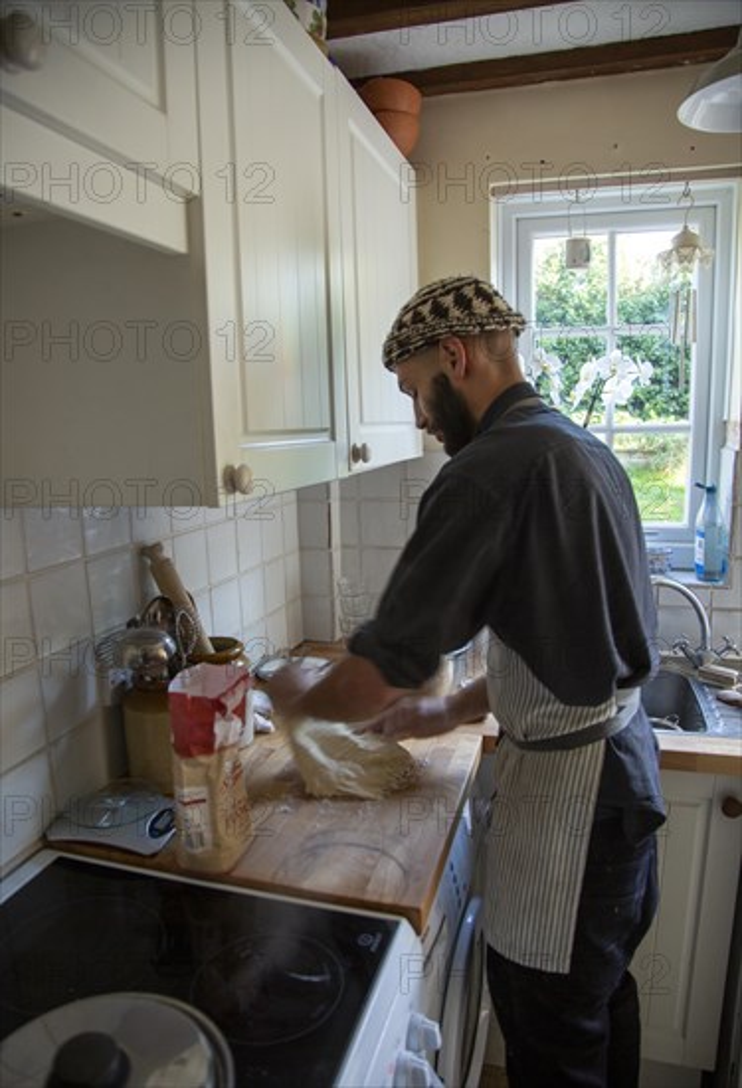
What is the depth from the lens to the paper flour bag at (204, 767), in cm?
91.6
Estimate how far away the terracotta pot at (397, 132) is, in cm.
163.0
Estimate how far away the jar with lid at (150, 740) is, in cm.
111.5
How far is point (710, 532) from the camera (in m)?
1.731
